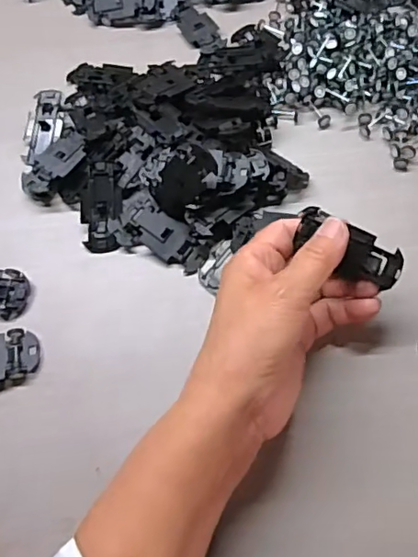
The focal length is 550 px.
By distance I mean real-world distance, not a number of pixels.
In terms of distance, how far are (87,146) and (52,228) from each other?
66mm

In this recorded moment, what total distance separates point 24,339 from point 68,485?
0.308ft

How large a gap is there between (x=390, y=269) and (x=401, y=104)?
160 mm

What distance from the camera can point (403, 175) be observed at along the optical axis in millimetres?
395

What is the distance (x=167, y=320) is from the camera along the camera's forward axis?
0.379m

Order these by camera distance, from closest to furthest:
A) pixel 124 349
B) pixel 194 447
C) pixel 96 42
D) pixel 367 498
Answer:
1. pixel 194 447
2. pixel 367 498
3. pixel 124 349
4. pixel 96 42

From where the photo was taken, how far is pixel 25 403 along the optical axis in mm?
372

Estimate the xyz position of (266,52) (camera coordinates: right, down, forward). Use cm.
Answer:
(4.8, -18.6, 42.9)

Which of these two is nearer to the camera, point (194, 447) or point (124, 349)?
point (194, 447)

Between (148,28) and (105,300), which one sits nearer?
(105,300)

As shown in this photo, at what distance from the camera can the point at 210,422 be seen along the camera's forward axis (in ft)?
0.926

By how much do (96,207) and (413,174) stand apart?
0.235 metres

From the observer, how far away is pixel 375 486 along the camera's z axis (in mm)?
329

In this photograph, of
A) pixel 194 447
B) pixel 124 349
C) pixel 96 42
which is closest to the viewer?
pixel 194 447

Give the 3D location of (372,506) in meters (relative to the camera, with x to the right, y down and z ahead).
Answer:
(0.091, 0.123, 0.327)

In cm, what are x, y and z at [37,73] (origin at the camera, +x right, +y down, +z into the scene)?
(-15.0, -17.8, 46.3)

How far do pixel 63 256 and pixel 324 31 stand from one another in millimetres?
275

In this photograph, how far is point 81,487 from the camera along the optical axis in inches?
13.71

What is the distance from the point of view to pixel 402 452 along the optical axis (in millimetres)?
332

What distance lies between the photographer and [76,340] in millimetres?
381

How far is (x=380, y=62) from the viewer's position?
0.409 m

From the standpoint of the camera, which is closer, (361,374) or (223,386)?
(223,386)

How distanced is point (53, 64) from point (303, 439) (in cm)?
36.2
